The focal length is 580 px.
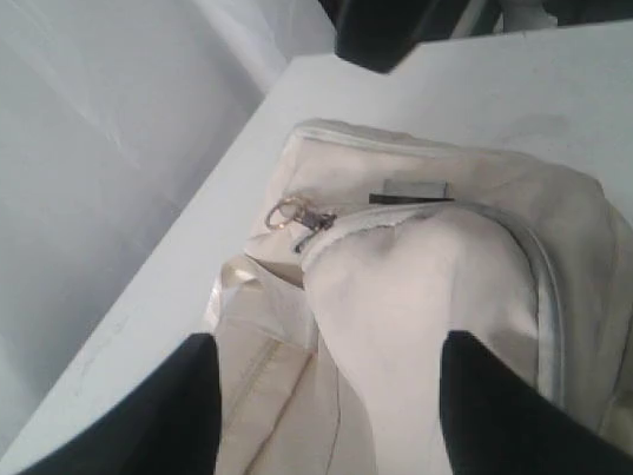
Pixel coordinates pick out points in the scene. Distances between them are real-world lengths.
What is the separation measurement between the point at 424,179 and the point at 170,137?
48.7 centimetres

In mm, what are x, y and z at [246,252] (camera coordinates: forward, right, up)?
(482, -58, -13)

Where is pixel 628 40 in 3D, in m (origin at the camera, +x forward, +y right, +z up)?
(0.530, 0.286, 0.180)

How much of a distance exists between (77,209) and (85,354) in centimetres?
16.3

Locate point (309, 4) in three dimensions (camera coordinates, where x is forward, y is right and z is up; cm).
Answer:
(87.6, -1.1, 35.5)

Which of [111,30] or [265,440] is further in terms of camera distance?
[111,30]

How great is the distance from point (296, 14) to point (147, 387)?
84.5 cm

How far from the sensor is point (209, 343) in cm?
11.1

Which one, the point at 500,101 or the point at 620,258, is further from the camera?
the point at 500,101

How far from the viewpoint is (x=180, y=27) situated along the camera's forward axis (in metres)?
0.727

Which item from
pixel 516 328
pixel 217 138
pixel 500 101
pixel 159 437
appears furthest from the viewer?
pixel 217 138

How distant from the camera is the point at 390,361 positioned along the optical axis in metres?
0.284

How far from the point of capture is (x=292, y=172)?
1.267ft

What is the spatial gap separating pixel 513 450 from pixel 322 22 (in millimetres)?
904

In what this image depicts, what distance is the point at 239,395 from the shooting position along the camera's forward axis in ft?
1.454

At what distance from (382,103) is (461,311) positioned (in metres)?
0.458

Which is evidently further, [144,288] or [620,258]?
[144,288]

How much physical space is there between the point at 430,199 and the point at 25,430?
49.9 centimetres

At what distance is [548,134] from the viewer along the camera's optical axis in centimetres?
50.6

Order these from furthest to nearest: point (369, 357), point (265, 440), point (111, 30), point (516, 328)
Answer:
point (111, 30) > point (265, 440) > point (369, 357) > point (516, 328)

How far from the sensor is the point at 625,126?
47.2 centimetres

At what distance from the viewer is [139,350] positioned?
584mm

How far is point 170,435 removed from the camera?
0.285 ft
